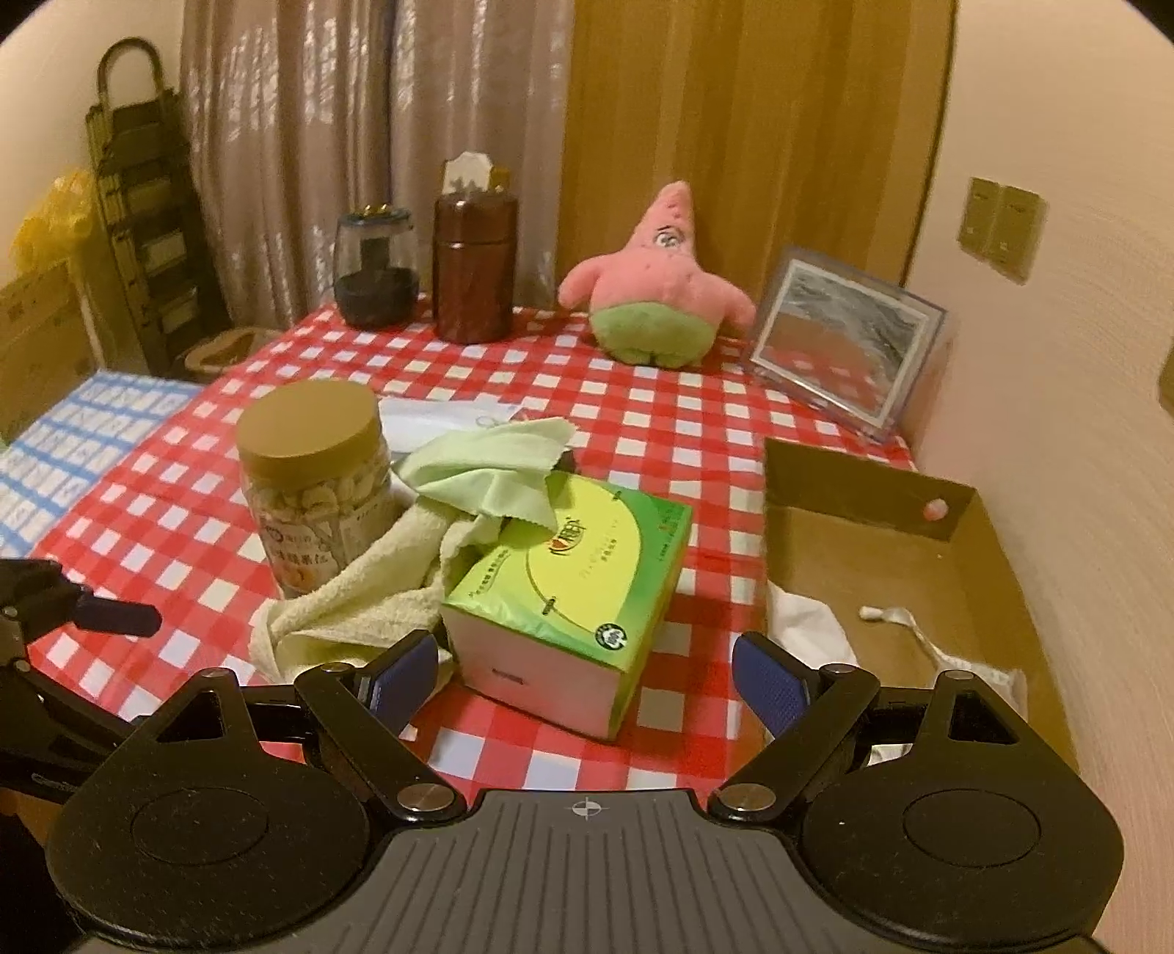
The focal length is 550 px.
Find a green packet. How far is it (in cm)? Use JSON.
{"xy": [552, 624], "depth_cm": 24.8}
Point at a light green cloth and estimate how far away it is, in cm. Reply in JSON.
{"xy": [470, 478], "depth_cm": 29.4}
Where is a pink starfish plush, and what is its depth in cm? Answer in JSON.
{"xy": [658, 310], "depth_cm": 59.8}
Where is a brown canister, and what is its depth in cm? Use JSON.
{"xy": [475, 227], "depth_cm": 59.1}
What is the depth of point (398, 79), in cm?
122.4
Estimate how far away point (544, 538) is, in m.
0.292
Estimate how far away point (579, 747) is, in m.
0.284
